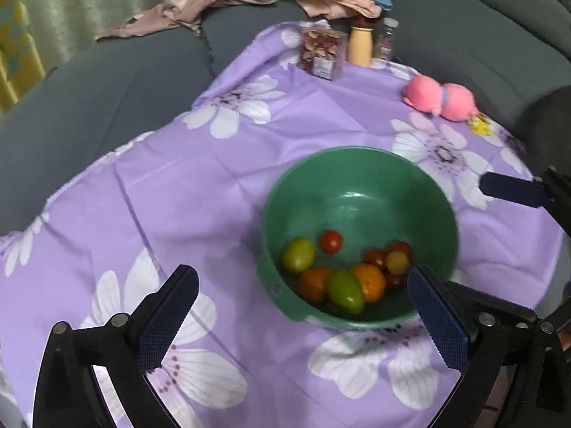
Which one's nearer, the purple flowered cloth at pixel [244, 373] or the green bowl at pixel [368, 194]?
The purple flowered cloth.
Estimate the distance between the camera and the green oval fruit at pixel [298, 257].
26.0 cm.
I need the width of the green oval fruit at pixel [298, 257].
3.4 cm.
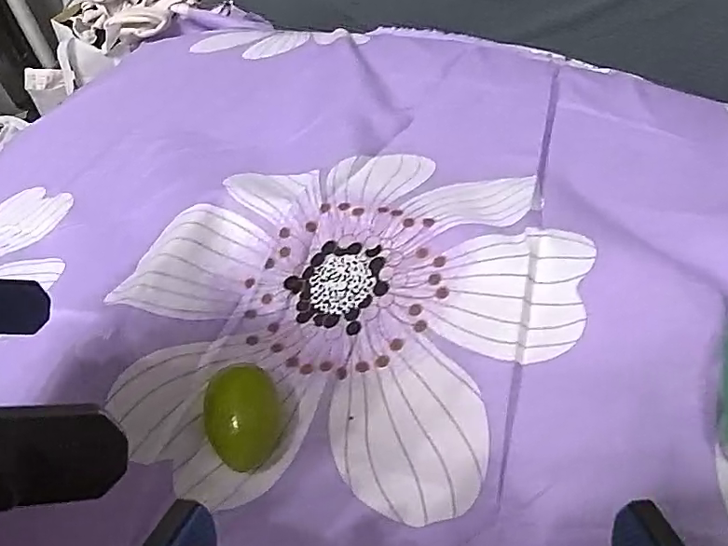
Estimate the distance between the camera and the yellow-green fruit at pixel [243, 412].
21.4 cm.
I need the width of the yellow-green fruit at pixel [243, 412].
3.1 cm.
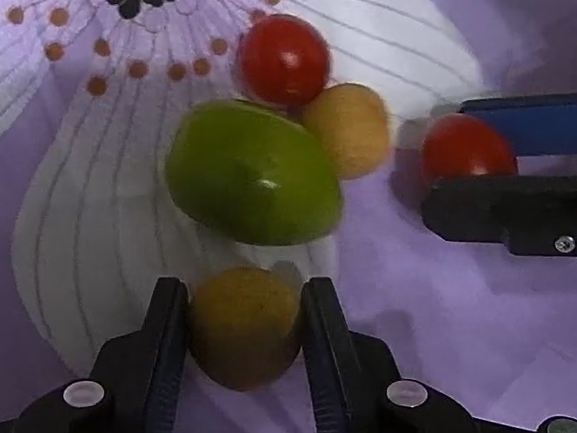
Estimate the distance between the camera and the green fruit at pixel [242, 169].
11.9 cm.
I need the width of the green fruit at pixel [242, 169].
3.1 cm.
